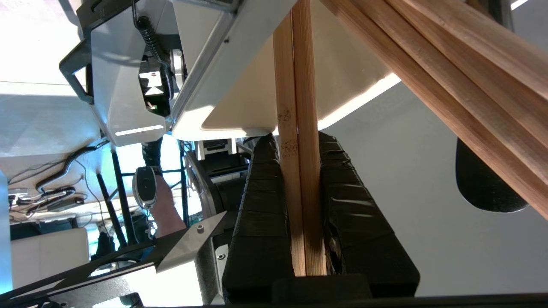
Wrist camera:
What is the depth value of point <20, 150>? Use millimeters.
1061 millimeters
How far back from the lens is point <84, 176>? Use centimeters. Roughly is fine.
142 centimeters
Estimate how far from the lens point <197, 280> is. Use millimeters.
378 millimeters
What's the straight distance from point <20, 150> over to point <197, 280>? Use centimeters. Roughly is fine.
112 centimeters
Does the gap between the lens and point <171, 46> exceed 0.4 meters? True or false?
True
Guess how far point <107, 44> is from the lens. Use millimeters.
468 millimeters
